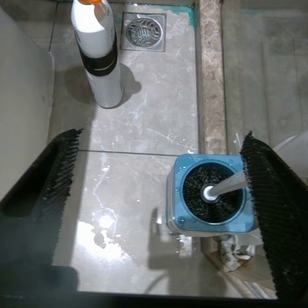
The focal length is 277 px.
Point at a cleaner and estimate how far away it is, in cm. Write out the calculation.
Location: (100, 56)
Edges: (81, 56), (117, 50)
Size in pixels = √((117 − 81)² + (56 − 50)²) = 36 px
True size ≈ 5.5 cm
Depth = focal length × true size ÷ size in pixels = 277 × 5.5 ÷ 36 = 42.3 cm
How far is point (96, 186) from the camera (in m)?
0.535
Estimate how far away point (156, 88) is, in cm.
59.2
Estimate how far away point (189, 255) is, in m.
0.499
